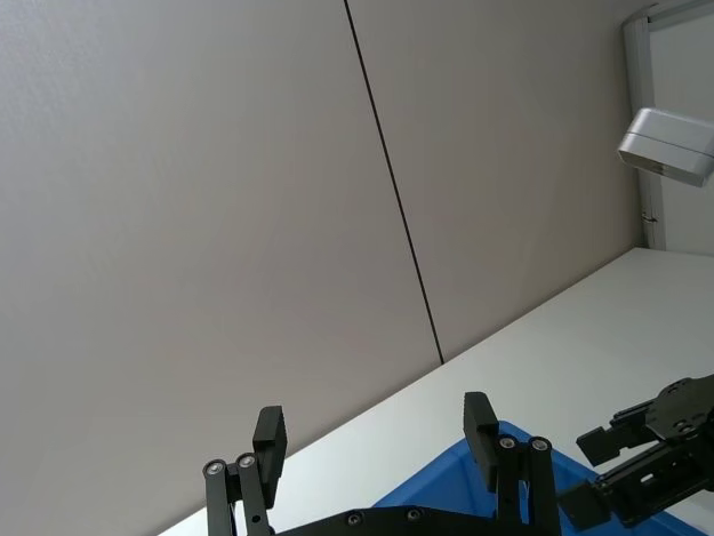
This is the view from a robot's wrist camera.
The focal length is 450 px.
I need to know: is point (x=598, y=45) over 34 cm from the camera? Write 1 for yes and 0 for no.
1

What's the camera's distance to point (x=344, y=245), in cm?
Approximately 52.2 cm

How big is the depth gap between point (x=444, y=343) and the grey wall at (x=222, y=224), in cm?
Approximately 15.8 cm

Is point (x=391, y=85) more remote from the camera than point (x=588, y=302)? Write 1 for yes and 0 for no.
0

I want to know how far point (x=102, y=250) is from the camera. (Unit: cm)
Approximately 41.0 cm

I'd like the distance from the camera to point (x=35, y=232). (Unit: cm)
Approximately 38.5 cm

